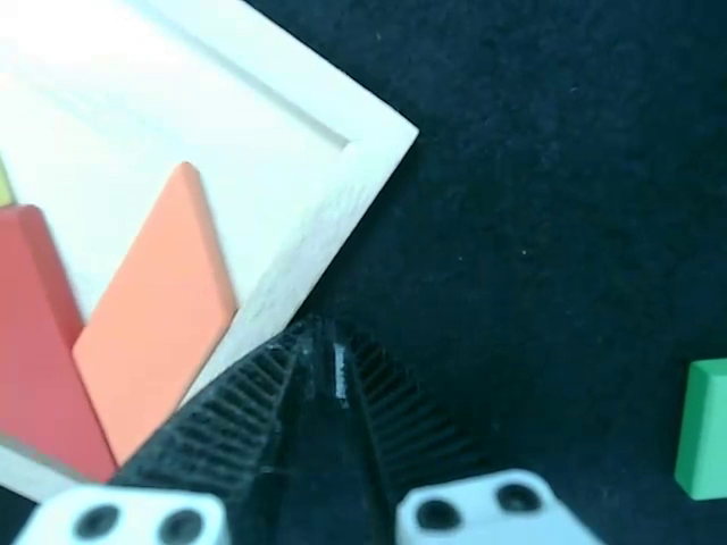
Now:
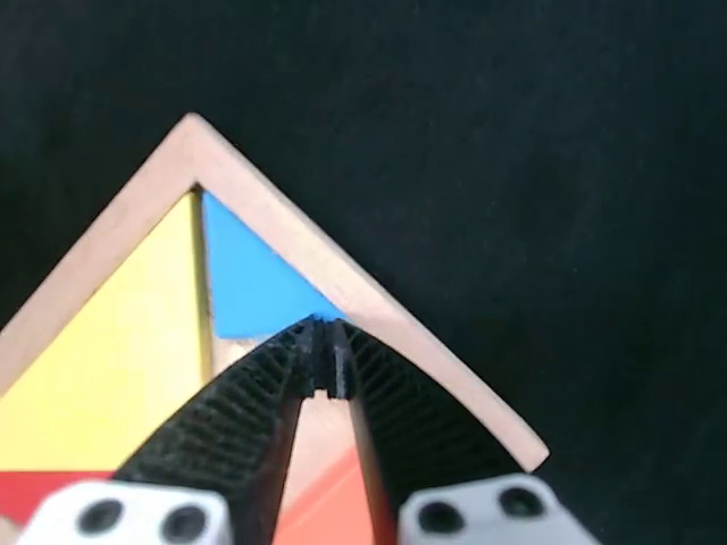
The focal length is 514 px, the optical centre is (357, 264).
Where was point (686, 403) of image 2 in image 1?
[606, 54]
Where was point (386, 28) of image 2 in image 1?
out of view
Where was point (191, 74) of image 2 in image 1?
out of view
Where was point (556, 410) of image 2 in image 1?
[431, 92]
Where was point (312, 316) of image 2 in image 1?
moved
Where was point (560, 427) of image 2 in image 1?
[442, 116]
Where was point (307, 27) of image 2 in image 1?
out of view
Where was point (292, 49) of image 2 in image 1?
out of view
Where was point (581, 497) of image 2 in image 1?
[489, 214]
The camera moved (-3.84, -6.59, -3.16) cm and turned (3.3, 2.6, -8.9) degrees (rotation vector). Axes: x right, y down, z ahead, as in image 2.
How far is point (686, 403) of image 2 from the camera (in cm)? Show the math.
Same point in image 1: (606, 54)
Lens distortion: small
Corrected for the turn = (606, 54) rotated by (-3.3, -2.6, 8.9) degrees = (599, 129)
Parallax in y = 129 - 403 = -274 px
Pixels from centre = 129 - 264 = -135 px
Depth = (focal length × move down - pixels from centre × move ahead) / parallax = (514 × (-6.59) - (-135) × (-3.16)) / (-274) = (-3387.26 - 426.6) / (-274) = -3813.86 / (-274) = 13.9 cm
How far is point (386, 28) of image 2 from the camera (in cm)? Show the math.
Same point in image 1: out of view, so can't triangulate
Depth by eye ≈ 11.9 cm
